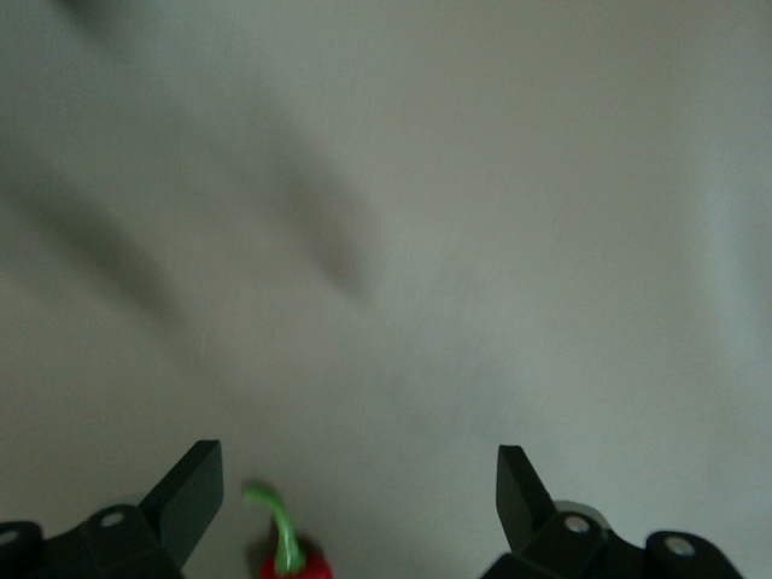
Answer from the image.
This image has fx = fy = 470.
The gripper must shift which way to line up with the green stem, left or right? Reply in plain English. In the photo, the green stem is found to the left of the gripper.
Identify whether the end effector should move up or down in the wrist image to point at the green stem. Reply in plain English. From the wrist cam's viewpoint, getting the tool on the green stem means going down.
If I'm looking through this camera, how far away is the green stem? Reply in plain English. The z-distance from the camera to the green stem is 24.6 centimeters.
